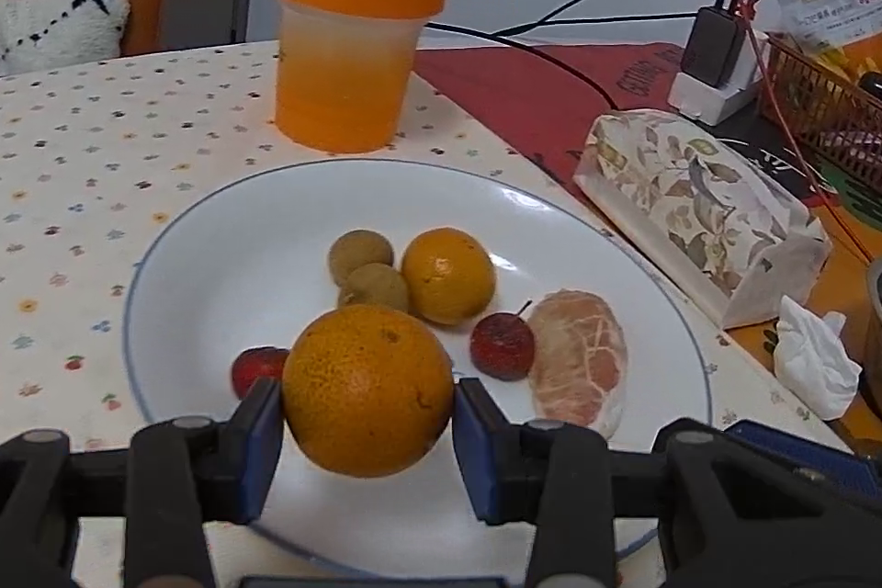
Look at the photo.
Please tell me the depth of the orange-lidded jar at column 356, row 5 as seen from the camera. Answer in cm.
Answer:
Around 33.5 cm.
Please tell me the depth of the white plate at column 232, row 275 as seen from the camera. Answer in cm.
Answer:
Around 26.0 cm.
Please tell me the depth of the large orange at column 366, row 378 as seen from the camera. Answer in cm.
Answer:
Around 13.5 cm.
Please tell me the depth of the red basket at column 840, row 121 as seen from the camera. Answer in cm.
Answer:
Around 53.6 cm.
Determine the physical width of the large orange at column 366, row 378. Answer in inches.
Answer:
I'd say 1.4 in.
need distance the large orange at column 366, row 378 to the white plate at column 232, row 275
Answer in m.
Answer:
It comes to 0.136 m.
